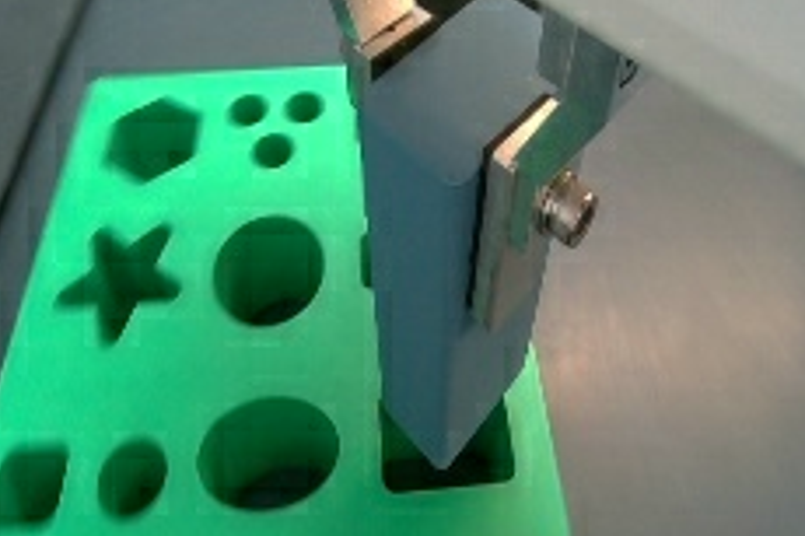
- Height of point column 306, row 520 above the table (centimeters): 4.9
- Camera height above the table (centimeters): 24.4
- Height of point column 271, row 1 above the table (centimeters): 0.0
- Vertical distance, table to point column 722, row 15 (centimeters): 21.0
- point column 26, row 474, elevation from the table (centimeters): 3.9
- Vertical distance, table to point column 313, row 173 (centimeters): 4.9
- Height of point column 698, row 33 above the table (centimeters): 20.7
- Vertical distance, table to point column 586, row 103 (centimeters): 18.2
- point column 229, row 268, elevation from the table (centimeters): 3.7
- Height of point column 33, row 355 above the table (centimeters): 4.9
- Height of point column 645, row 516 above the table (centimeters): 0.0
